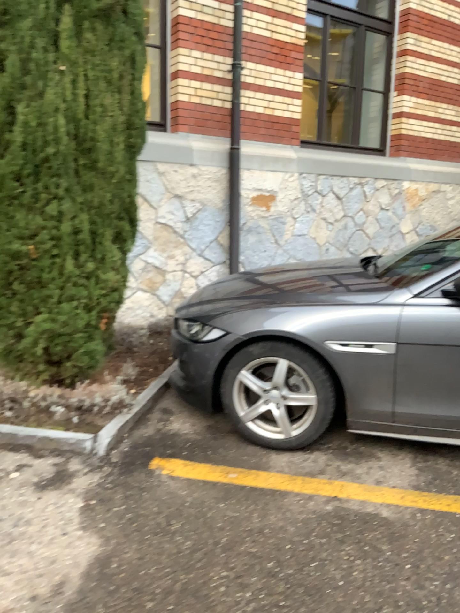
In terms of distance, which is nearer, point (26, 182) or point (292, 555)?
point (292, 555)

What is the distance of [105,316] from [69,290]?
408 mm

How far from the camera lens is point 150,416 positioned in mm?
3242

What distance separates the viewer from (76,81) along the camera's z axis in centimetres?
288

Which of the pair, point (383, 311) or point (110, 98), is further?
point (110, 98)

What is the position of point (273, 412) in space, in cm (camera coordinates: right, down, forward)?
(24, 62, 283)

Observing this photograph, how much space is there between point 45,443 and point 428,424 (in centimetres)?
204

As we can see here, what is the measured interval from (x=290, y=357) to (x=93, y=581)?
140 centimetres

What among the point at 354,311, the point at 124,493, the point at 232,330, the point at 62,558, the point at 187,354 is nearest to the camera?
the point at 62,558

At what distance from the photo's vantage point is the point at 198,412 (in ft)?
10.8

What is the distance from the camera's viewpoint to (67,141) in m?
2.89

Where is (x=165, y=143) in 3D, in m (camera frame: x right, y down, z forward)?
(-0.62, -1.51, 4.96)

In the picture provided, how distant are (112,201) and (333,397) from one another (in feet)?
5.83

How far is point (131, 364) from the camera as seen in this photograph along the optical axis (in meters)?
3.70

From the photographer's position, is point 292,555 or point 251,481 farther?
point 251,481

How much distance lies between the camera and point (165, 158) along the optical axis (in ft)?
16.2

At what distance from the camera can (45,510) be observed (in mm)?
2297

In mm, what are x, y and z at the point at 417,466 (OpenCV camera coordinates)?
(978, 871, 2672)

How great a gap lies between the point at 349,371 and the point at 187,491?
1.02 metres

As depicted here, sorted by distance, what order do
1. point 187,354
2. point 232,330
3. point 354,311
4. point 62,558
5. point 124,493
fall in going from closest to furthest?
1. point 62,558
2. point 124,493
3. point 354,311
4. point 232,330
5. point 187,354

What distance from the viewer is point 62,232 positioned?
9.66 ft

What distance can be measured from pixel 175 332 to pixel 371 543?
154cm

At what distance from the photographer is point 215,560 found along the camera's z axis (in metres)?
2.00
